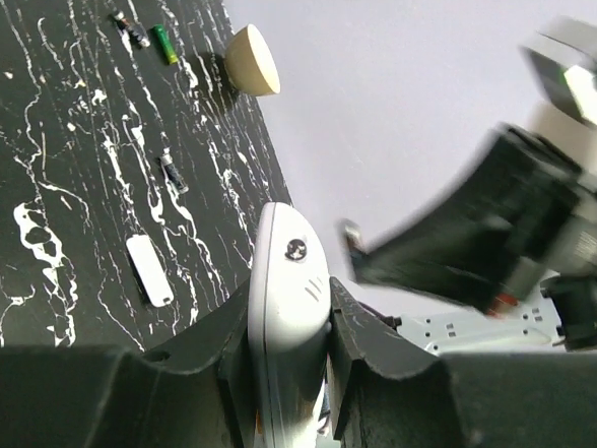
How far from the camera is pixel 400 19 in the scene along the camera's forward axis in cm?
75.5

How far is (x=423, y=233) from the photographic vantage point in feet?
0.77

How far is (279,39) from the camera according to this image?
81.3cm

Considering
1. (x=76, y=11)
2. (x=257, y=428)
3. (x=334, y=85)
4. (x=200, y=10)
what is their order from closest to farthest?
1. (x=257, y=428)
2. (x=76, y=11)
3. (x=200, y=10)
4. (x=334, y=85)

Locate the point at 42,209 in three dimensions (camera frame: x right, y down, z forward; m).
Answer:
(-0.165, -0.009, 0.252)

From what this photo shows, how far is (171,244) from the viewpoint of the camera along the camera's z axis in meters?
0.37

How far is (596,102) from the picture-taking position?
0.19m

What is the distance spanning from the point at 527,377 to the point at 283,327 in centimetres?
6.2

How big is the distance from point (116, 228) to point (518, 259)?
282 mm

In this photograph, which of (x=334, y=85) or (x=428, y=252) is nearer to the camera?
(x=428, y=252)

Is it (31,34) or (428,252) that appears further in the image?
(31,34)

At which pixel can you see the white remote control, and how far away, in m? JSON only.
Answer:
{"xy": [287, 281], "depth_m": 0.093}

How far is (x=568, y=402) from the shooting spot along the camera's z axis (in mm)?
31

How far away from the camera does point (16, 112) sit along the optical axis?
25.7cm

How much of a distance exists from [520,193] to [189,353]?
193mm

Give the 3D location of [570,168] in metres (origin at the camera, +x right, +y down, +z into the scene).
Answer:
(0.141, -0.029, 0.204)

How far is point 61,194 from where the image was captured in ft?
0.89

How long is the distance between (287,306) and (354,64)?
781mm
